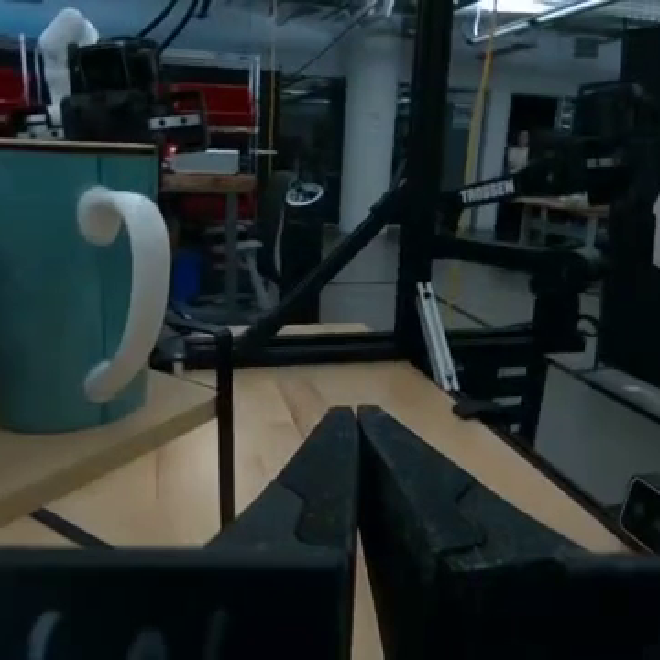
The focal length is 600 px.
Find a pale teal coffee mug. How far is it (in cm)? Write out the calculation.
Location: (52, 230)
Edge pixels: (35, 141), (77, 428)
Size in the image = √((77 - 35)² + (428 - 141)²) = 290 px
Physical size ≈ 11.6 cm
Depth = focal length · physical size / size in the image = 600 · 11.6 / 290 = 24.0 cm
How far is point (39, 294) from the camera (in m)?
0.227
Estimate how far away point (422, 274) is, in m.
0.781
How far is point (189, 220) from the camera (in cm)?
333.1
